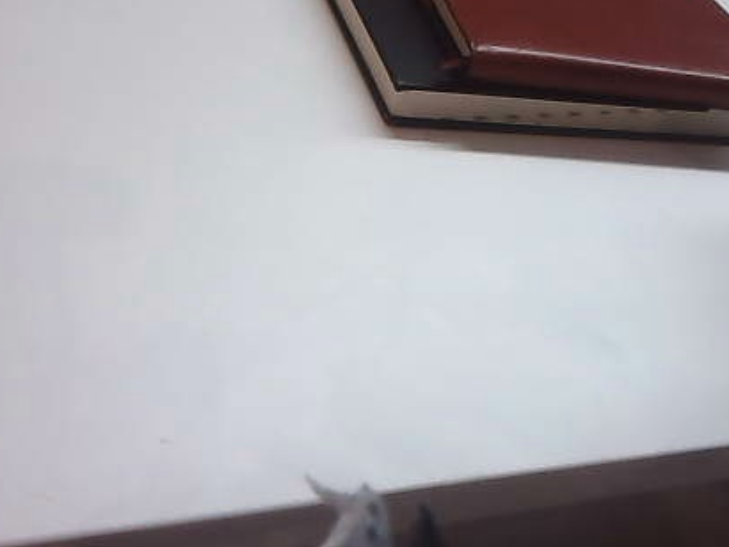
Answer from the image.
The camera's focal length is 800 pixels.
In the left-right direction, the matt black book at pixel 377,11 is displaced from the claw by 1.7 in to the left.
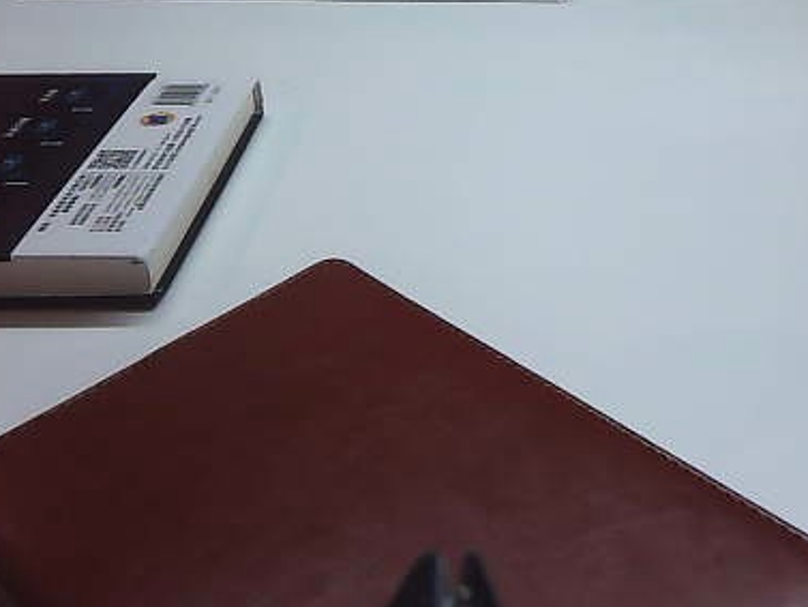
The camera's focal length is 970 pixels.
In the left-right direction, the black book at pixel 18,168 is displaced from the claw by 8.9 in to the left.
